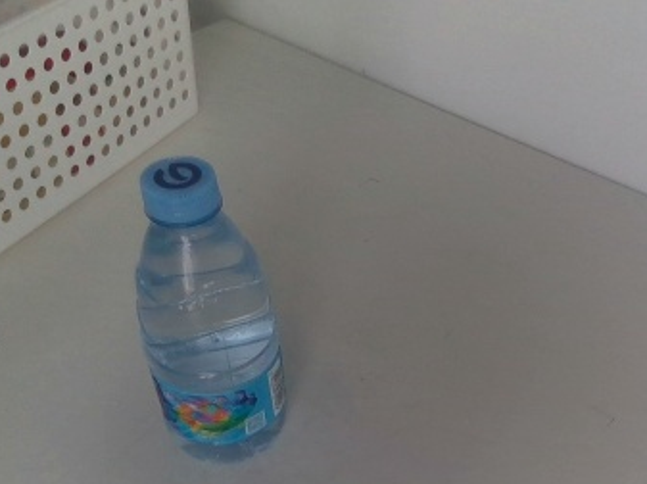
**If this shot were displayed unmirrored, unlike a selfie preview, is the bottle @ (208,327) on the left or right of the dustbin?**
right

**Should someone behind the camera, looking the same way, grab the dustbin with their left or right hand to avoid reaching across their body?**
left

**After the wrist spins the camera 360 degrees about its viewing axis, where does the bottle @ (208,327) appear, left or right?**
left

